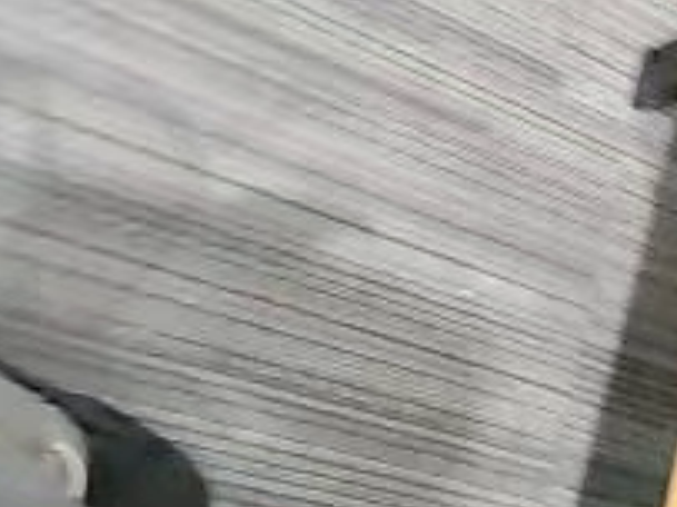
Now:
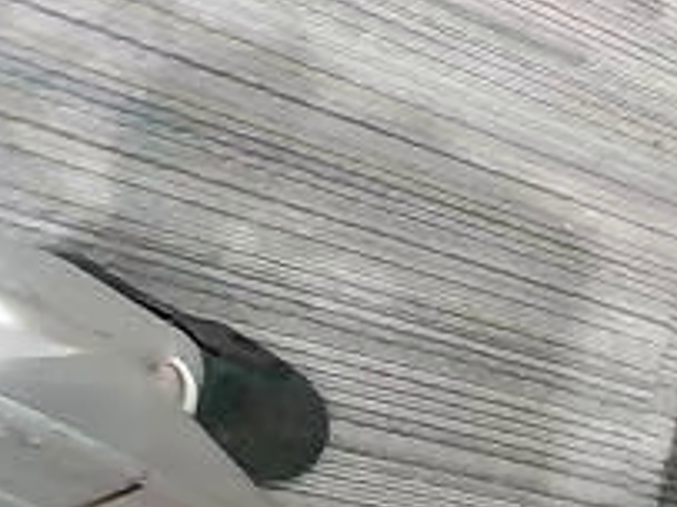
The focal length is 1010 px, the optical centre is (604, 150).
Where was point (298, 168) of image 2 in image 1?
[187, 235]
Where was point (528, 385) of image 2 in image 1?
[425, 458]
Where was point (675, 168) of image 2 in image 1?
[575, 235]
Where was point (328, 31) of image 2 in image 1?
[223, 96]
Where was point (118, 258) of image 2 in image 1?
out of view
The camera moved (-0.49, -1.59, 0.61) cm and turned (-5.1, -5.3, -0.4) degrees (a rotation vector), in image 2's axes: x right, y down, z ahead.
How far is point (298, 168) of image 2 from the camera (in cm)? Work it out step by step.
In image 1: (187, 235)
Lens distortion: small
Without the rotation = (187, 235) rotated by (5.1, 5.3, 0.4) degrees = (294, 141)
Parallax in y = 141 − 168 = -27 px
Pixels from centre = 141 − 150 = -9 px
Depth = (focal length × move down − pixels from centre × move ahead) / parallax = (1010 × (-1.59) − (-9) × 0.61) / (-27) = (-1605.9 − (-5.49)) / (-27) = -1600.41 / (-27) = 59.3 cm
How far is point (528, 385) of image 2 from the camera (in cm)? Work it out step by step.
In image 1: (425, 458)
Lens distortion: small
Without the rotation = (425, 458) rotated by (5.1, 5.3, 0.4) degrees = (521, 358)
Parallax in y = 358 − 385 = -27 px
Pixels from centre = 358 − 150 = 208 px
Depth = (focal length × move down − pixels from centre × move ahead) / parallax = (1010 × (-1.59) − 208 × 0.61) / (-27) = (-1605.9 − 126.88) / (-27) = -1732.78 / (-27) = 64.2 cm
